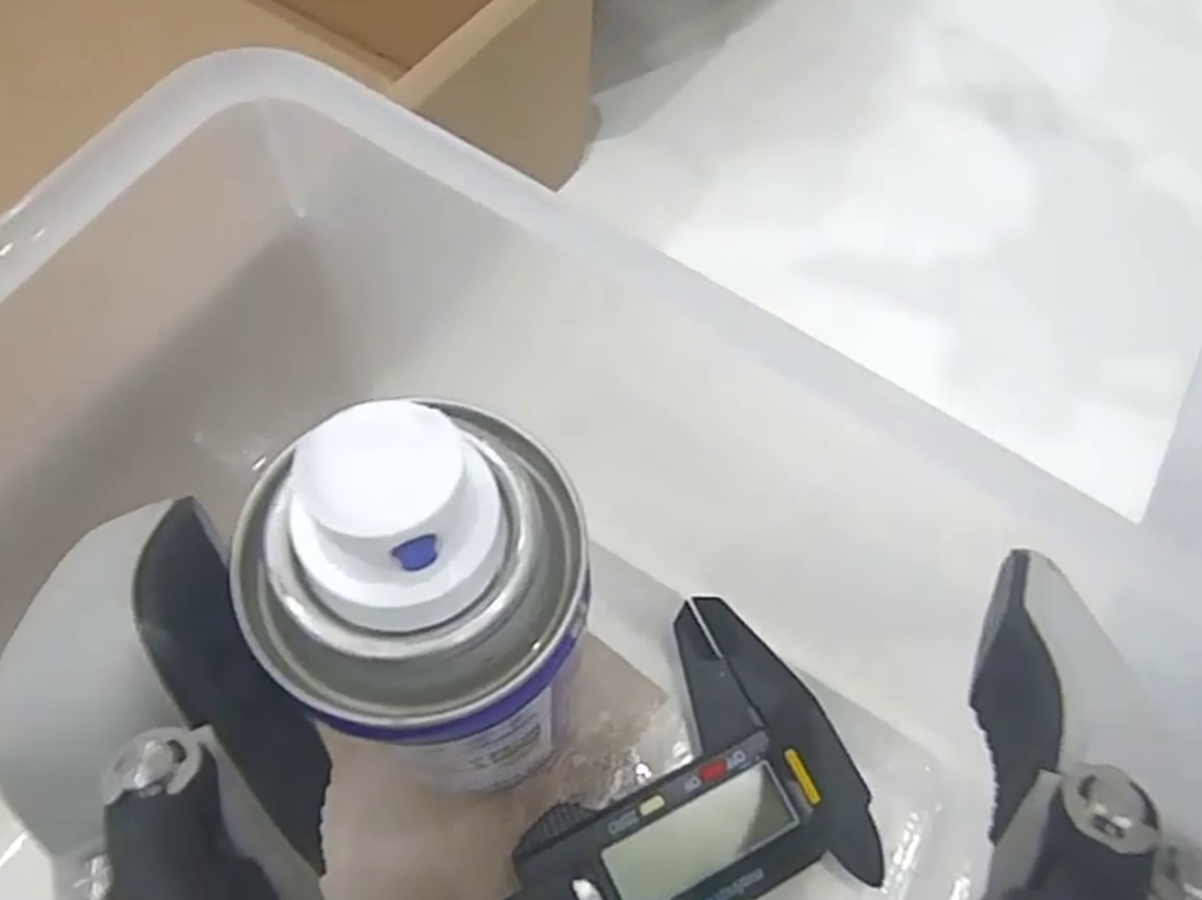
1. In the real world, how wide is the blue spray can in centimeters? A rough figure will do.
5 cm
2. Work out which of the blue spray can and the black digital caliper is closer to the camera.
the blue spray can
3. Please determine how far apart the blue spray can at (414, 594) and the bin at (118, 263) are. Use centimeters. A rough figure will do.
8 cm
4. Distance of the bin from the lens in centimeters? A rough figure will do.
12 cm
